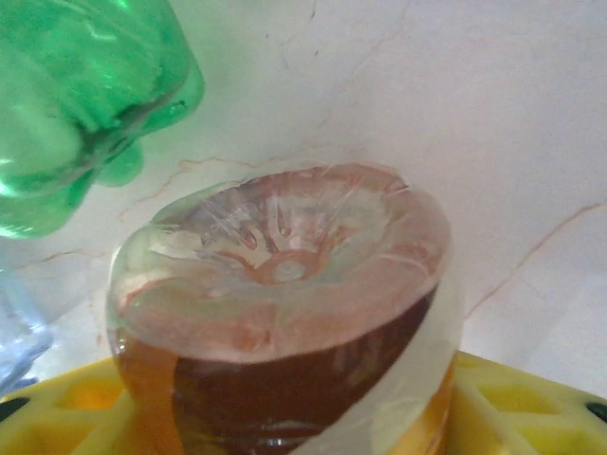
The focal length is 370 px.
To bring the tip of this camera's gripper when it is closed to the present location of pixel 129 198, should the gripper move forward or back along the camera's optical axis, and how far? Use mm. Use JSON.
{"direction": "forward", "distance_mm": 20}

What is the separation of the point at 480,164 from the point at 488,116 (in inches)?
0.52

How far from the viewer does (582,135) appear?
10.2 cm

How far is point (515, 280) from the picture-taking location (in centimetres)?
11.8

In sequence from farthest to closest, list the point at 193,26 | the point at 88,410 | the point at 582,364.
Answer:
the point at 582,364, the point at 193,26, the point at 88,410

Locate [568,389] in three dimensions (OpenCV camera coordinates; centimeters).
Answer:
(5.0, 3.0, 6.9)

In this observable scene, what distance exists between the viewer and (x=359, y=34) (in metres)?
0.096

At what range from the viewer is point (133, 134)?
74 mm

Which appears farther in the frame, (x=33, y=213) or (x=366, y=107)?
(x=366, y=107)

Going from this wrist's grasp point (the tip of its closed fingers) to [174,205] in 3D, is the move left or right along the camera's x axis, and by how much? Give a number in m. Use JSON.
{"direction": "left", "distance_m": 0.040}

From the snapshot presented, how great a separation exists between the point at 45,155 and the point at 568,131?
123 millimetres

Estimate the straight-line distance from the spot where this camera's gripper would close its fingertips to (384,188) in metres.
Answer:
0.052

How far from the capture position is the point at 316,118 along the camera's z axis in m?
0.104

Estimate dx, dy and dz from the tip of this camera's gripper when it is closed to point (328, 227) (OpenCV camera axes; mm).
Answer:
(6, -33, 6)

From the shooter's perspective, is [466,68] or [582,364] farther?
[582,364]

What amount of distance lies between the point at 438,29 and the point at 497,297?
0.083 metres

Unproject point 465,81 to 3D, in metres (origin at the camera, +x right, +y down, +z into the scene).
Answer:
(0.043, -0.039, 0.098)

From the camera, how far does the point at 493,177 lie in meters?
0.107

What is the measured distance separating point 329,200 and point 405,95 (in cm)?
3.5

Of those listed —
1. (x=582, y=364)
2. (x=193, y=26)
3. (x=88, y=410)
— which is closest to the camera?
(x=88, y=410)

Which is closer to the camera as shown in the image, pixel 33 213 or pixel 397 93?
pixel 33 213

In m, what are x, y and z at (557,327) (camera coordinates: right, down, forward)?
(0.085, 0.033, 0.123)

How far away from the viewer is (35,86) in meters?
0.057

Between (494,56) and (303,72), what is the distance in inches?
1.96

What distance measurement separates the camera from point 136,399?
0.211ft

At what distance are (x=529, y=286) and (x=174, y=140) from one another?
0.390ft

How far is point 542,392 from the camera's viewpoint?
6.9 centimetres
